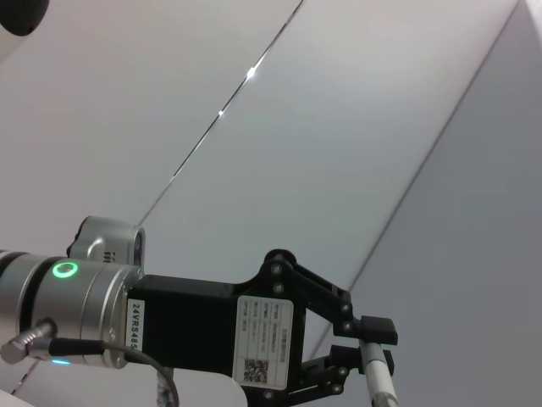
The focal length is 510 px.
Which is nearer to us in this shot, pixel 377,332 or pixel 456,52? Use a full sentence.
Of pixel 377,332 and pixel 456,52, the lower depth value goes to pixel 377,332.
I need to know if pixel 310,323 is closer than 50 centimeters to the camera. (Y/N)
N
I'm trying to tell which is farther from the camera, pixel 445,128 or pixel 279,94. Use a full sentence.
Comparing pixel 445,128 with pixel 279,94, the object at greater depth is pixel 445,128.
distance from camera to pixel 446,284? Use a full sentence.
Pixel 446,284 is at a depth of 73.7 centimeters.
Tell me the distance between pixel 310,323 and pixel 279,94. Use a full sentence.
The actual distance between pixel 310,323 and pixel 279,94 is close to 38.4 centimeters.
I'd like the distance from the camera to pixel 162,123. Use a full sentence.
The distance between the camera and pixel 162,123 comes out to 76.8 centimeters.
